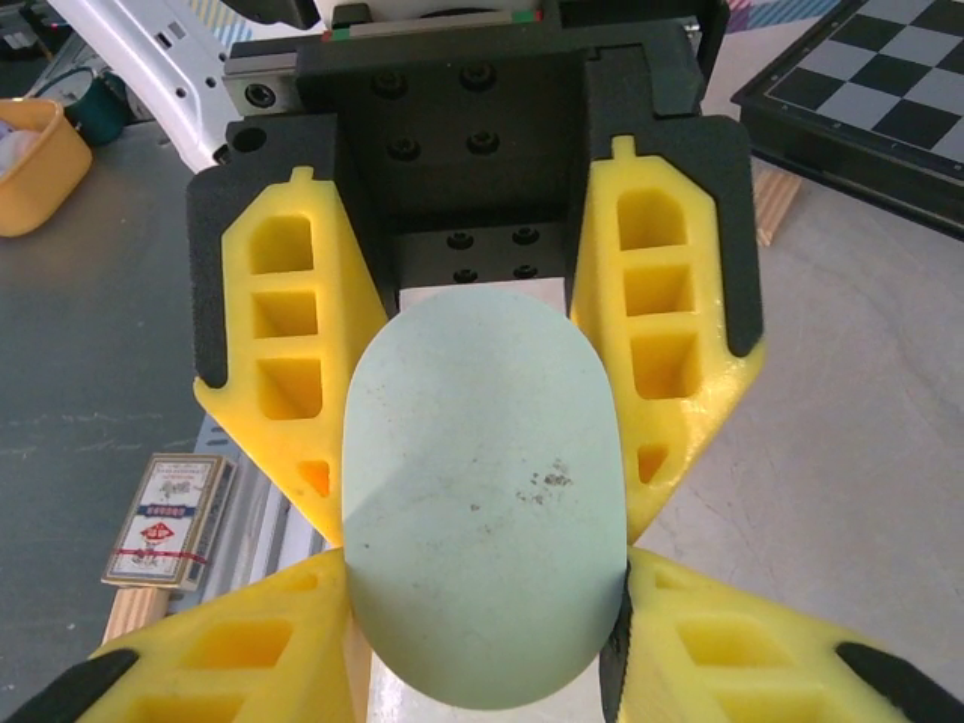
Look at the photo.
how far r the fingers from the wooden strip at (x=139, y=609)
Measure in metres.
0.365 m away.
